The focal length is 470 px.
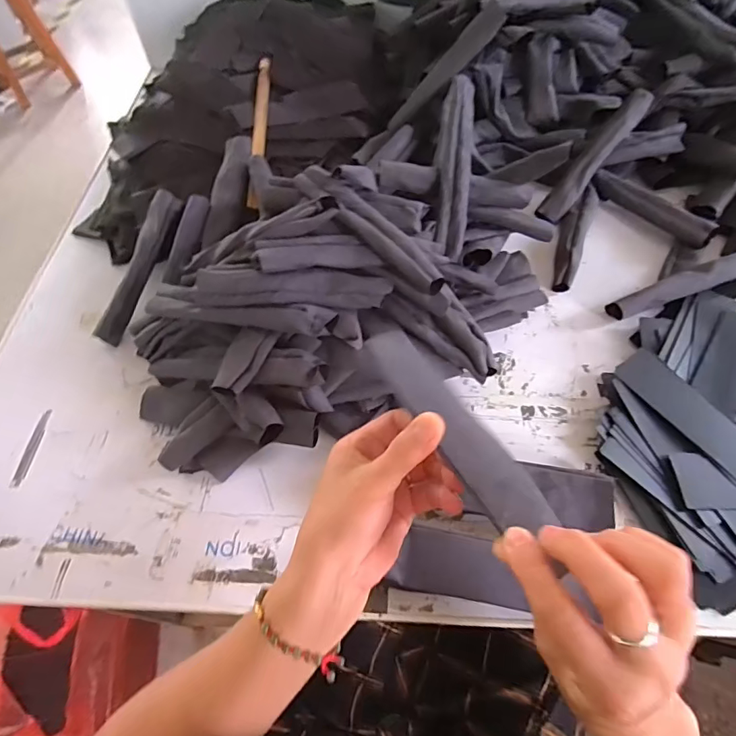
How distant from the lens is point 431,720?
0.484 metres

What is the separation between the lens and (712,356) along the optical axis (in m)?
0.486

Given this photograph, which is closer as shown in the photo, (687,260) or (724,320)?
(724,320)

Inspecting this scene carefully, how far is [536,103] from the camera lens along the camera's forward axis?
64.0 centimetres

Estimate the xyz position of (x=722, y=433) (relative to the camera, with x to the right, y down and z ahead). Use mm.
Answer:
(332, 62, 442)

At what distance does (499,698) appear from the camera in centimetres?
45.3

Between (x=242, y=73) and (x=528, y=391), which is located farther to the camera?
(x=242, y=73)

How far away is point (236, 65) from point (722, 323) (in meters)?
0.699

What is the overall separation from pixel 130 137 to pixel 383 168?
0.351 m

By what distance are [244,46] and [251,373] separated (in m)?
0.518

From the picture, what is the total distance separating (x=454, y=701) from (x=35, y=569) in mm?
422

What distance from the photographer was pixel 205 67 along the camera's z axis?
0.651 metres

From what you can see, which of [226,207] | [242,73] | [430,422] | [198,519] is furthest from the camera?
[242,73]

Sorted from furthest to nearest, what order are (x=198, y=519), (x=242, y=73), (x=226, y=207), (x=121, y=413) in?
(x=242, y=73) → (x=226, y=207) → (x=121, y=413) → (x=198, y=519)

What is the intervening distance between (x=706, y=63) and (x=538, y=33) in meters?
0.225

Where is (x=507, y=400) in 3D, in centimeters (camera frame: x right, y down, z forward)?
(14.5, 3.4, 49.0)

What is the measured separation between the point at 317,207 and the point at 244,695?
1.277 feet

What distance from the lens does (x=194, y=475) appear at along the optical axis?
1.493 feet

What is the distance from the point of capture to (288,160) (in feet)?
1.987

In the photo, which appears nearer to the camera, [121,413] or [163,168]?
[121,413]

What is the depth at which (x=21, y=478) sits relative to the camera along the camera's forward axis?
45.9 cm

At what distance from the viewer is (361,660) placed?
0.499 m

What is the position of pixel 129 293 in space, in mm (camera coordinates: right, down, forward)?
(-267, -83, 527)
